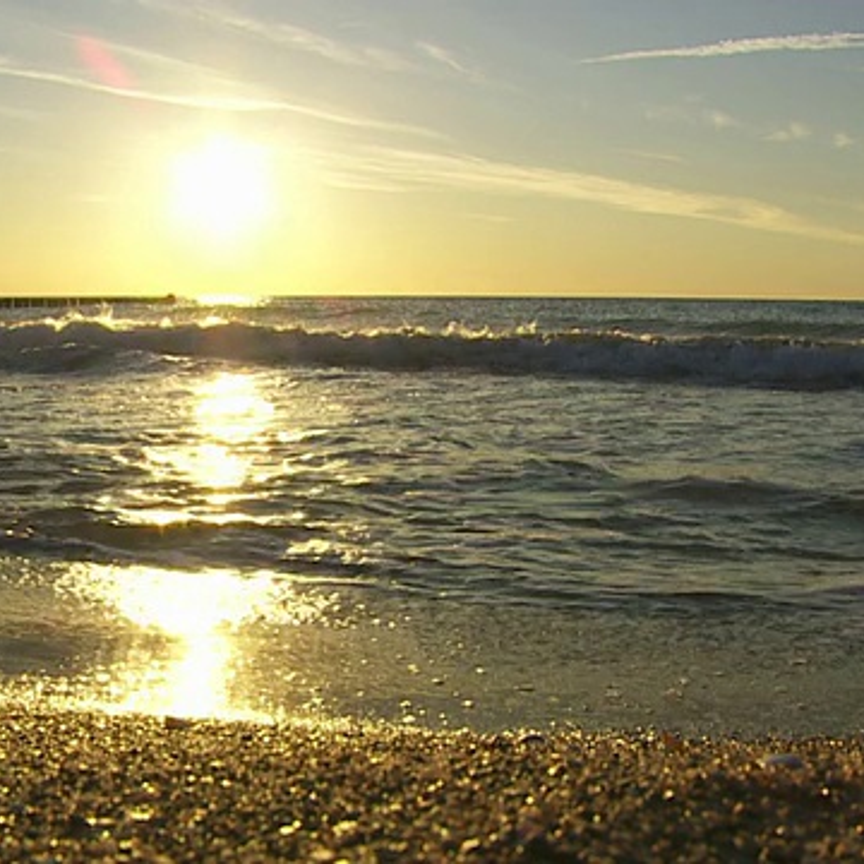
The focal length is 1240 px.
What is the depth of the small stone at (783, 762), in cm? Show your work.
Edges: (758, 763), (803, 760)
Physical span ≈ 9.4 cm
Span in the image = √((803 - 758)² + (763 - 760)²) = 45 px
Depth = focal length · physical span / span in the image = 1240 · 9.4 / 45 = 259.0 cm
